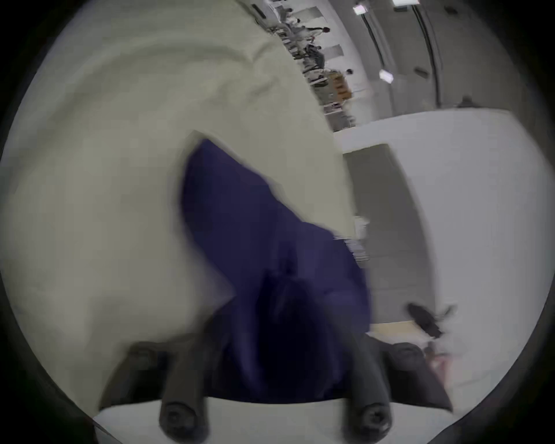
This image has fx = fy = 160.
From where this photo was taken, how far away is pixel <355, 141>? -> In this image, the depth of pixel <355, 141> is roughly 116.3cm.
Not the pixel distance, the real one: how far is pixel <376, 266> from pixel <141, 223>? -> The 3D distance between pixel <376, 266> and pixel <141, 223> comes to 82.3cm.
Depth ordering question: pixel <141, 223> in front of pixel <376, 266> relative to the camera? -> Yes.
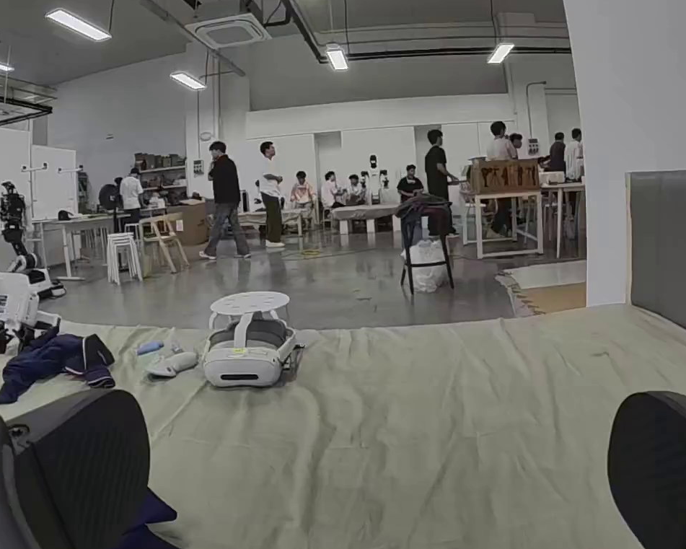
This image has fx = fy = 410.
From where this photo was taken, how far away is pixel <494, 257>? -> In this image, the depth of pixel <494, 257> is roughly 429.6cm.
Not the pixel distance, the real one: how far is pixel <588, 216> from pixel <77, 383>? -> The 3D distance between pixel <588, 216> and pixel <77, 383> comes to 172.1cm.
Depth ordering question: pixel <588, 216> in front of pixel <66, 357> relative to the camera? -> No.
